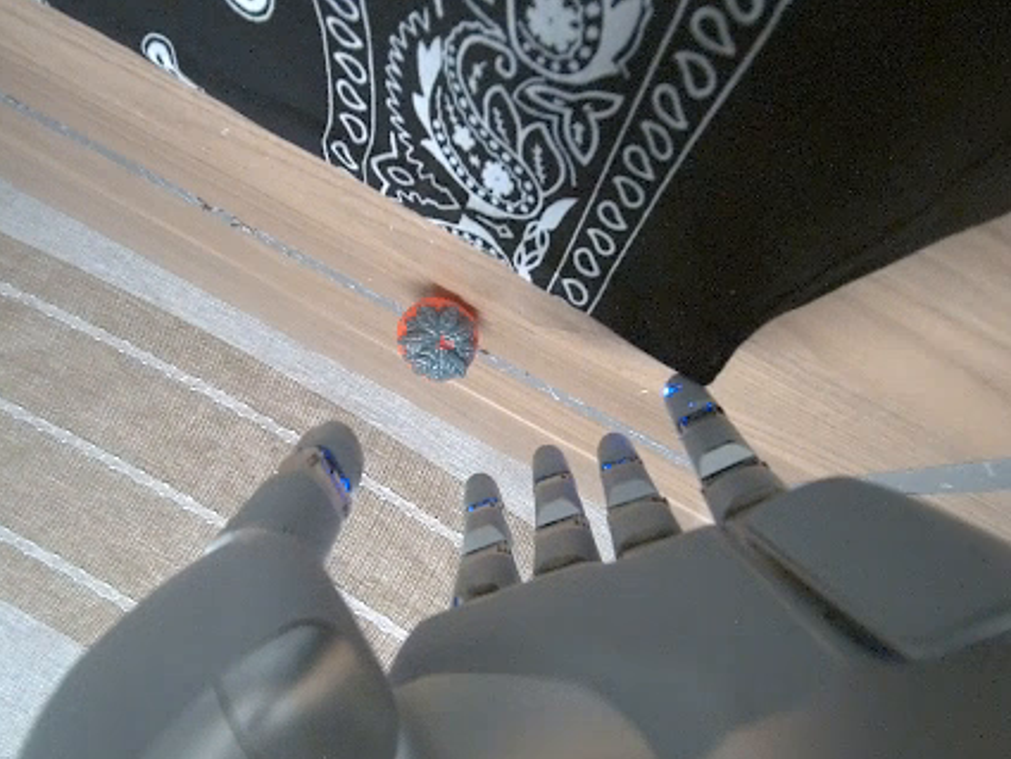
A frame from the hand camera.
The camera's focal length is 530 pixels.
[request] i need the depth for the strawberry
Use millimetres.
[reply] Around 266 mm.
[request] What's the minimum gripper opening that fits around the strawberry, in millimetres?
[reply] Around 41 mm.
